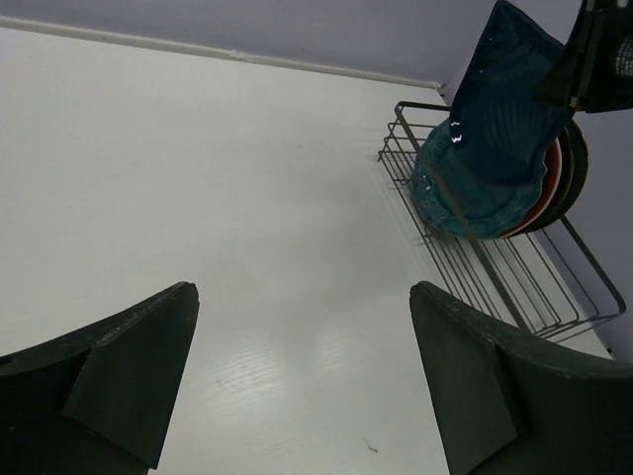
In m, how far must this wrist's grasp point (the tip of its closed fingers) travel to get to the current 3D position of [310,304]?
0.33

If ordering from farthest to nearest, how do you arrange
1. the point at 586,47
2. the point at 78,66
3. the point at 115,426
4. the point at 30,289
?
the point at 78,66 → the point at 30,289 → the point at 586,47 → the point at 115,426

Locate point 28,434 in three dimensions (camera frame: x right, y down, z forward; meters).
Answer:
(-0.048, 0.032, 0.064)

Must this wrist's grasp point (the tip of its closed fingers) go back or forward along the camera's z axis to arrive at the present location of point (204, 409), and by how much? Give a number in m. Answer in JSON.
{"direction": "forward", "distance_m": 0.219}

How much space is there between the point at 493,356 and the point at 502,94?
0.45m

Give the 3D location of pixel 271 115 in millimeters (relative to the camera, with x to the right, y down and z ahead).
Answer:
(-77, -207, 624)

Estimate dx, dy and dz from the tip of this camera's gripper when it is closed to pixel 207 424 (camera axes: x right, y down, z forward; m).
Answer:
(-0.100, 0.154, 0.213)

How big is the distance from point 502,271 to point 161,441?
665mm

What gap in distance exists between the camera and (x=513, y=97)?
0.43 m

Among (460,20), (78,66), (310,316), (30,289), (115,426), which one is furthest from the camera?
(460,20)

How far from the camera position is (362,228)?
1.903 feet

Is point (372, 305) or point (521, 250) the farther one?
point (521, 250)

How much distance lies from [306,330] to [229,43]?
1.690ft

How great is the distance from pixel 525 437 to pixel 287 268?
16.77 inches

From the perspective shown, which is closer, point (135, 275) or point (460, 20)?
point (135, 275)

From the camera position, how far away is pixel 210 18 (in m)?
0.62

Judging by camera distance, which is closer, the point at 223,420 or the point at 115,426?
the point at 115,426

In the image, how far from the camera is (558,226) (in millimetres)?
781

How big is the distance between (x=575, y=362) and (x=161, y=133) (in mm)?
540

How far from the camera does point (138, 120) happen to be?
0.51 metres

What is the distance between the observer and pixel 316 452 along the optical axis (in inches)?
15.39

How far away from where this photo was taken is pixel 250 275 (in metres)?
0.46

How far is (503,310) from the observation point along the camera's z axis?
618 mm

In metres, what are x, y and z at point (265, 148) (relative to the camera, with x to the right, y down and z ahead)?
(-0.081, -0.141, 0.579)

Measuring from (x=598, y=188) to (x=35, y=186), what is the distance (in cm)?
88.2

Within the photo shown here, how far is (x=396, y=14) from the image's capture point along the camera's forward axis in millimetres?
736

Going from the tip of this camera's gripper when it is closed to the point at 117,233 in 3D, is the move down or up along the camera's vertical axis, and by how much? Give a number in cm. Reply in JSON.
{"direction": "up", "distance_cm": 2.7}
